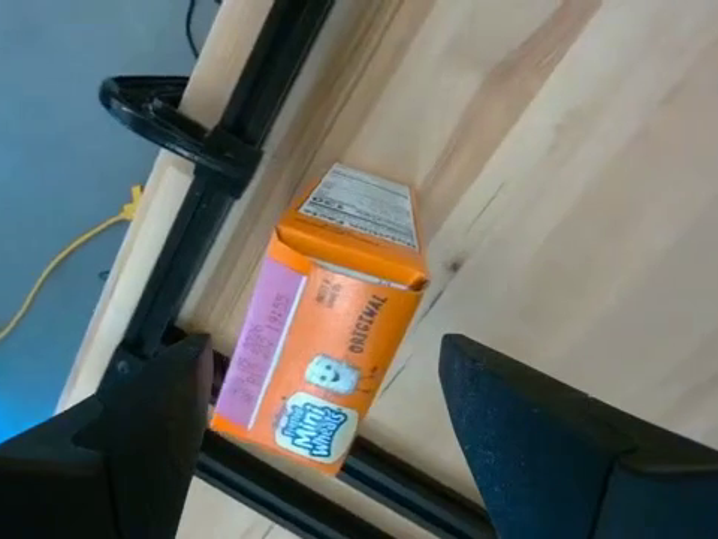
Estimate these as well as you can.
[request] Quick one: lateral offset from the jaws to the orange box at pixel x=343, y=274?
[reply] Right 0.3 cm.
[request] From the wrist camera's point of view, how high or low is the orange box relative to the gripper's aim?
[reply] Up 1.4 cm.
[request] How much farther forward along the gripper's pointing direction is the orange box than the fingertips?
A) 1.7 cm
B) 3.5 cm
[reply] A
